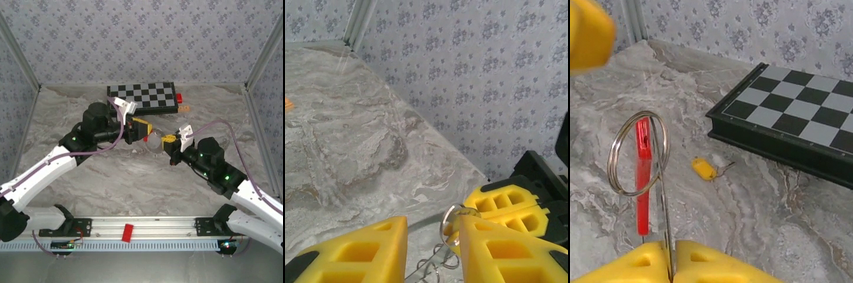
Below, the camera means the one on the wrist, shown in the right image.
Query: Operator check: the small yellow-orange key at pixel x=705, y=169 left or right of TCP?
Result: right
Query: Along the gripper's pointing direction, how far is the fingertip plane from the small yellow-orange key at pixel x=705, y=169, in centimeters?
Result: 34.8
